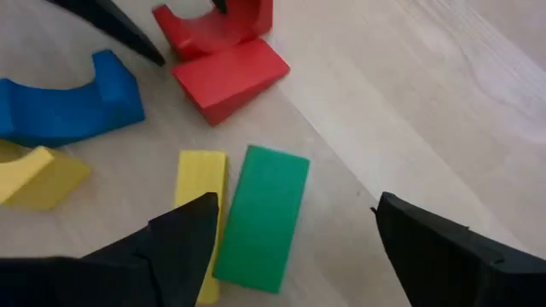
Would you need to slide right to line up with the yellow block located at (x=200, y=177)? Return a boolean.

false

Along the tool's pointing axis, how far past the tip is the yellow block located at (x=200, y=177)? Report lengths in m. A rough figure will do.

0.03 meters

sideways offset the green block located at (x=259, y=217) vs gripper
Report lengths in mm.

18 millimeters left

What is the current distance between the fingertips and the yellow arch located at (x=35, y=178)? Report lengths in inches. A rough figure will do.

5 inches

